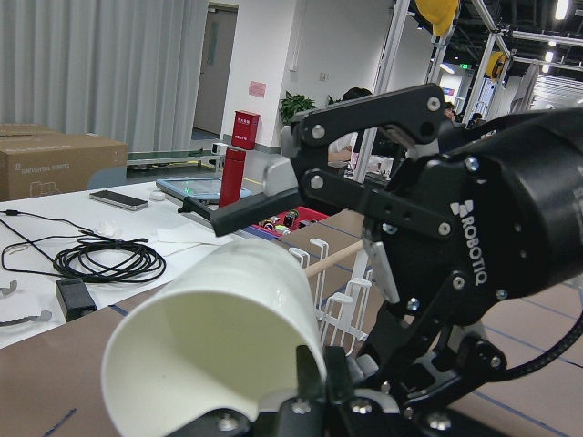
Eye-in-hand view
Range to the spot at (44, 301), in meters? 0.773 meters.
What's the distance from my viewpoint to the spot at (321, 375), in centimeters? 13.3 centimeters.
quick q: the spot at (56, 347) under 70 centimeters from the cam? Yes.
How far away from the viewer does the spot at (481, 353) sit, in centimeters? 20.1 centimeters.
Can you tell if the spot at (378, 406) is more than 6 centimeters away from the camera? Yes.
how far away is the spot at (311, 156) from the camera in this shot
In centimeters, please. 16.6 centimeters.
